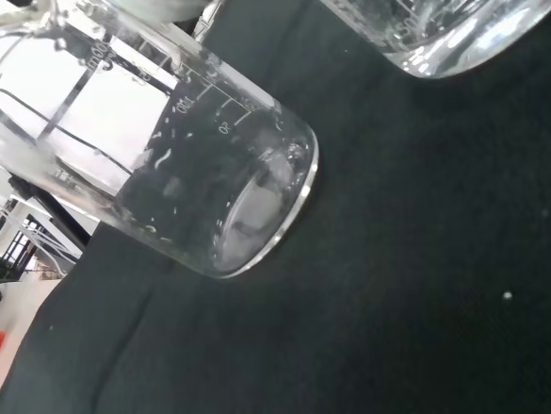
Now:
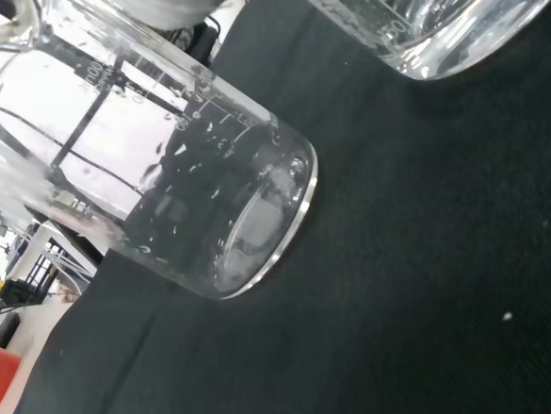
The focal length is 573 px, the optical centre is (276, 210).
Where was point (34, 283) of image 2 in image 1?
[11, 259]
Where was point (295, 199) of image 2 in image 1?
[294, 183]
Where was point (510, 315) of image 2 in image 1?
[509, 295]
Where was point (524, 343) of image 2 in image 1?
[522, 322]
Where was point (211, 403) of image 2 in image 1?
[213, 377]
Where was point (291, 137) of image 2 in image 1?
[293, 122]
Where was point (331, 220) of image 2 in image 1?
[332, 204]
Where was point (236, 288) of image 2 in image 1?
[236, 268]
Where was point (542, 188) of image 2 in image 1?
[542, 179]
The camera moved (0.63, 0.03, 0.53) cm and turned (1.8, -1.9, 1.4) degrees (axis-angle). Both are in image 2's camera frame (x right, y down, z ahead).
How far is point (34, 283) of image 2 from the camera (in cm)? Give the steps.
Match in image 1: (11, 259)
Lens distortion: small
Corrected for the turn = (11, 259) rotated by (-1.8, 1.9, -1.4) degrees = (34, 283)
Parallax in x = 34 - 34 = 0 px, too small to triangulate
Depth by eye: about 280.4 cm
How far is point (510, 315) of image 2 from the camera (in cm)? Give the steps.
Match in image 1: (509, 295)
Lens distortion: small
Corrected for the turn = (509, 295) rotated by (-1.8, 1.9, -1.4) degrees = (535, 309)
Parallax in x = 535 - 510 = 25 px
Pixels from centre = 535 - 276 = 259 px
Depth = (focal length * move right - pixels from centre * move ahead) / parallax = (573 * 0.63 - 259 * 0.53) / 25 = (360.99 - 137.27) / 25 = 223.72 / 25 = 8.9 cm
